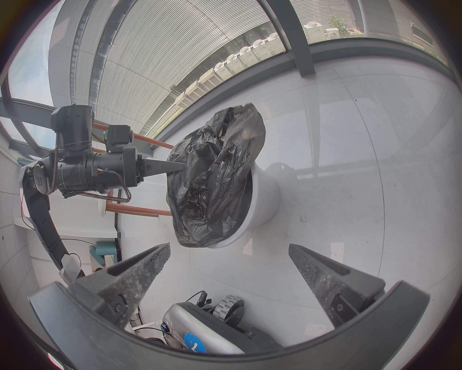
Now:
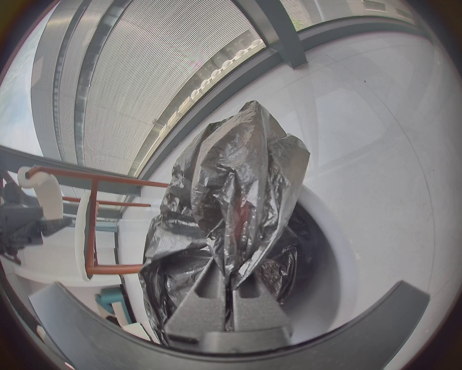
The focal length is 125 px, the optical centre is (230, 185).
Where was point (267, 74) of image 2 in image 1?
[280, 76]
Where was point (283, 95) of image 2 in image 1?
[285, 97]
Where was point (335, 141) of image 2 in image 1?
[310, 142]
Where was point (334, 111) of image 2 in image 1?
[318, 120]
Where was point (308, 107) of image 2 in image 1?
[300, 112]
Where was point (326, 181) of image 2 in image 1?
[294, 168]
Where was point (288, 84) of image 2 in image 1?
[292, 89]
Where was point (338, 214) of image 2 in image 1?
[296, 191]
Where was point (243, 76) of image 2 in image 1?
[260, 73]
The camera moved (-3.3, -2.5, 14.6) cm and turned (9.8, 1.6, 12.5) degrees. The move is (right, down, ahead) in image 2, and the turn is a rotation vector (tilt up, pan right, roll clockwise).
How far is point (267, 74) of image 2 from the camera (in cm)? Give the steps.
In image 1: (280, 76)
Lens distortion: too large to triangulate
Depth ≈ 37.5 cm
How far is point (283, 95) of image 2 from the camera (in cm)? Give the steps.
In image 1: (285, 97)
Lens distortion: too large to triangulate
Depth ≈ 32.8 cm
